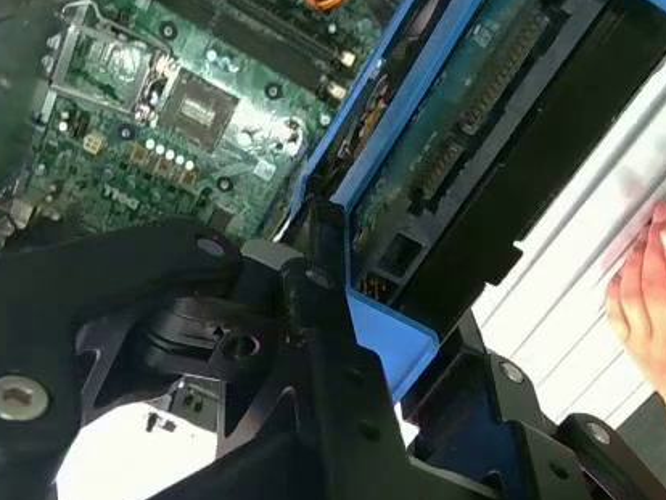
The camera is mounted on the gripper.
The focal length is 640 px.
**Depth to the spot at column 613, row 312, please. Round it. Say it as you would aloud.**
twenty inches

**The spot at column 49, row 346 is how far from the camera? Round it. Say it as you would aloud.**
three inches

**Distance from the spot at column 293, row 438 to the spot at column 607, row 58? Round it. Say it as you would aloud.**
three inches

